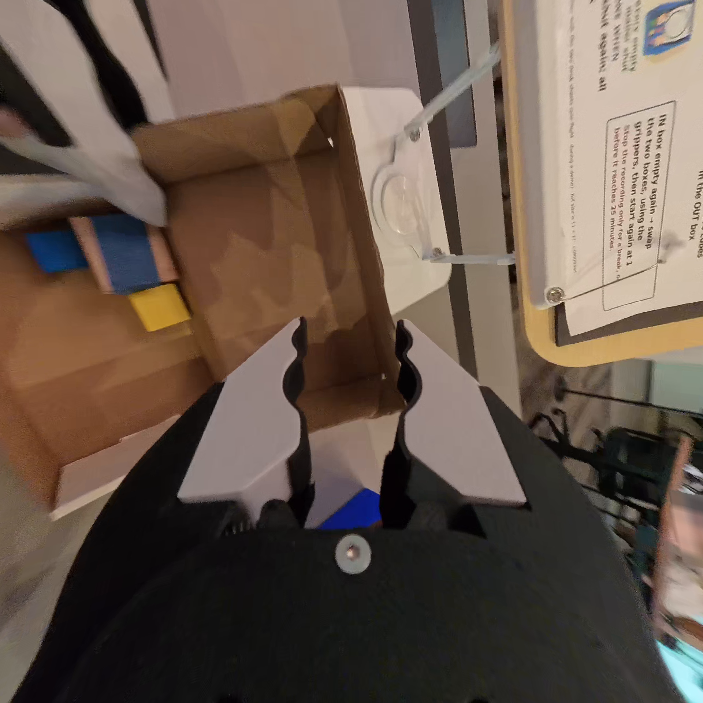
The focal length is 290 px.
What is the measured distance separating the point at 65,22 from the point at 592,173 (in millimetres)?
277

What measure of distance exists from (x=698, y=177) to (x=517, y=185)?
0.112m

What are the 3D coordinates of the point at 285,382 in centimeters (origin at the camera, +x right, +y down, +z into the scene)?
(-2.1, 1.0, 9.4)

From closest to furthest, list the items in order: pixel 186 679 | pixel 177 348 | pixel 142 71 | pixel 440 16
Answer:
1. pixel 186 679
2. pixel 142 71
3. pixel 177 348
4. pixel 440 16

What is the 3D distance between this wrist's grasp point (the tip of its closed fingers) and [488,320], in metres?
0.431

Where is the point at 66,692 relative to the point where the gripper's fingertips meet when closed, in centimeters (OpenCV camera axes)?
(-3.6, 5.7, -11.6)

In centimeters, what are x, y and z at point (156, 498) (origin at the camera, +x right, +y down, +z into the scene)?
(-4.1, 3.1, 6.1)

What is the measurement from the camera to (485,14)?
41.2cm

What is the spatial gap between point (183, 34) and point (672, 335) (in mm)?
430

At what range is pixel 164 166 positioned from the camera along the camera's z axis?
14.6cm

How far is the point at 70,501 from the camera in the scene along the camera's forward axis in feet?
0.501

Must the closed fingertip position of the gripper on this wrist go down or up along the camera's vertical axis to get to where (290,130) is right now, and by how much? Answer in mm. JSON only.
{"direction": "up", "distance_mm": 92}

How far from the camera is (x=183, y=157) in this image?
0.468 ft

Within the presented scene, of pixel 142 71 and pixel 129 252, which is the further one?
pixel 129 252

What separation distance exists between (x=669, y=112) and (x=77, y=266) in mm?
371

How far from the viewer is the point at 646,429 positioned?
463.1cm

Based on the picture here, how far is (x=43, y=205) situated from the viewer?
0.493ft

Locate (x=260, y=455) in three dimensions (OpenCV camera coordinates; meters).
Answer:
(-0.022, 0.025, 0.071)

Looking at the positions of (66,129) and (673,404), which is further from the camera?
(673,404)

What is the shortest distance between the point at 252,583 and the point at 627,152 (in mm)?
295

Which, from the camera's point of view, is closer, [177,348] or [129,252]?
[129,252]

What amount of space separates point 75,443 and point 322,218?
0.713 ft

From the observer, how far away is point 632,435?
7.678 ft

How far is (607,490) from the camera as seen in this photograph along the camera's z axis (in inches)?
86.56

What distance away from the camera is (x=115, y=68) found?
12.6cm

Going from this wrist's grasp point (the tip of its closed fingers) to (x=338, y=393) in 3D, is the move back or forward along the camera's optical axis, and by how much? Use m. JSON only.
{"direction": "forward", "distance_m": 0.049}

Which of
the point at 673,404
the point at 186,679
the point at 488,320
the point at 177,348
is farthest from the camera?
the point at 673,404
